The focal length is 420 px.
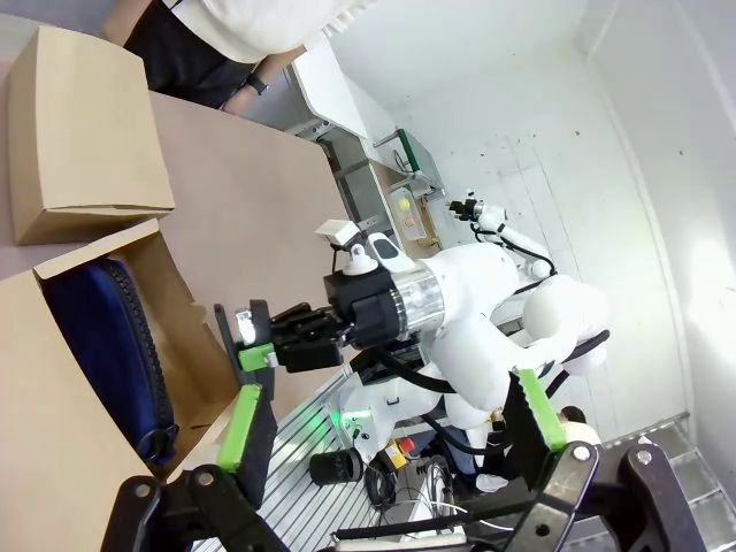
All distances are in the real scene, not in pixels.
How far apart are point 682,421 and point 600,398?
0.920 metres

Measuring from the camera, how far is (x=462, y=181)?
3.326 metres

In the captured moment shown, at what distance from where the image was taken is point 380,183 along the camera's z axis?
6.297ft

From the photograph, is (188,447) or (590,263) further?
(590,263)

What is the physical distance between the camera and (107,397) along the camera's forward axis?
0.344m

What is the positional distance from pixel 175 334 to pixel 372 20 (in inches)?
90.02

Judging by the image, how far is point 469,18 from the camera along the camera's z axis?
2294 mm

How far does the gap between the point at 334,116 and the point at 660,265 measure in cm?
291.3

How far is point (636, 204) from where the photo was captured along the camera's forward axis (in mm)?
2828

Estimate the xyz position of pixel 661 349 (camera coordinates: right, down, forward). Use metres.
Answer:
(2.516, 0.570, 2.928)

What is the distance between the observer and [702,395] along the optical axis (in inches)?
103.32

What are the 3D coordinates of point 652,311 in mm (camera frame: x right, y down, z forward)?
(2370, 237, 2913)

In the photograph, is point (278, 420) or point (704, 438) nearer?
point (278, 420)

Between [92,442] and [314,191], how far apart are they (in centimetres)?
87.0

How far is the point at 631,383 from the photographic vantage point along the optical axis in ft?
10.081

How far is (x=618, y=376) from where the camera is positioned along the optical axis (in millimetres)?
3113

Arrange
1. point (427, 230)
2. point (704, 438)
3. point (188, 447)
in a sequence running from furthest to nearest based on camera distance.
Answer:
point (704, 438) → point (427, 230) → point (188, 447)
